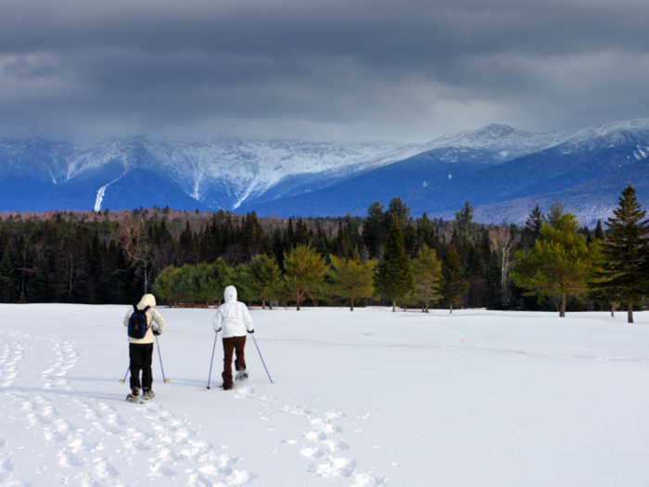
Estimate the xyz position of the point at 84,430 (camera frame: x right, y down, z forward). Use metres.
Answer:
(-3.45, 2.69, 7.35)

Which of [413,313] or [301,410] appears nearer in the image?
[301,410]

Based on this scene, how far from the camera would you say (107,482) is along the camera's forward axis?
17.9 ft

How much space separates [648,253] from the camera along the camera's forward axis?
1564 inches

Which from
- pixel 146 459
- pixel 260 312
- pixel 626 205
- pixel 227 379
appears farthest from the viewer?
pixel 260 312

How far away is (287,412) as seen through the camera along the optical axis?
8414 mm

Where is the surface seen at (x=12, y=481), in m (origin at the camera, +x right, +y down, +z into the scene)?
(-3.32, 2.54, 5.45)

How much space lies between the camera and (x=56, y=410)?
8.52 metres

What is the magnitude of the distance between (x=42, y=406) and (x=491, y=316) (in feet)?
145

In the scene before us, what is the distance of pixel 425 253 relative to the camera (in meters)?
66.6

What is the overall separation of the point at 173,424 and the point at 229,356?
2846 mm

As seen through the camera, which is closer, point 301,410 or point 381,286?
point 301,410

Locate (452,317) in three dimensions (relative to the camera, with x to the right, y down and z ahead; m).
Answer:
(11.38, 6.57, 45.31)

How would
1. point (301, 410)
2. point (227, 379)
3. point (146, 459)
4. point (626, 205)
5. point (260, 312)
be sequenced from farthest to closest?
point (260, 312) → point (626, 205) → point (227, 379) → point (301, 410) → point (146, 459)

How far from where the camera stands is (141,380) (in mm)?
10633

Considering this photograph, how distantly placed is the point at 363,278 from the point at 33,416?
53755 millimetres

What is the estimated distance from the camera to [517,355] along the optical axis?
15305 millimetres

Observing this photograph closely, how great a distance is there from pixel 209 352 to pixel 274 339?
555cm

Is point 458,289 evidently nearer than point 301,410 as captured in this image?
No

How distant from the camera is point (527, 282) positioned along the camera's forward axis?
51.4m

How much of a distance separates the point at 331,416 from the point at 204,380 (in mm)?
4492

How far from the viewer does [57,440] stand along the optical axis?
6.87 meters

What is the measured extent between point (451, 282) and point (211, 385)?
6022cm
